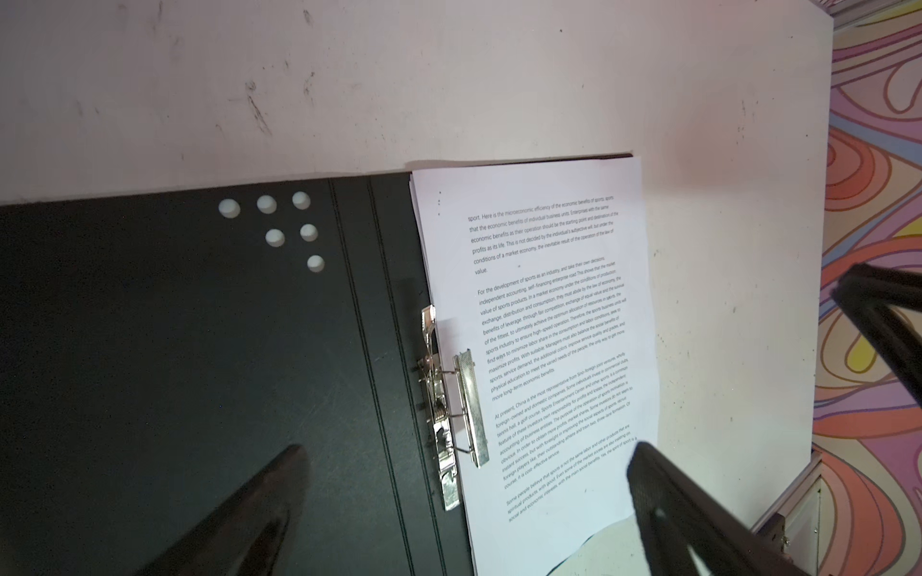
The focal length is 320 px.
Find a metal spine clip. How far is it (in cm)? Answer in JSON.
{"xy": [430, 363], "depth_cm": 18.4}
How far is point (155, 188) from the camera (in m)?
0.135
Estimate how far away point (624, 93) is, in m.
0.275
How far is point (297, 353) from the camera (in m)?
0.163
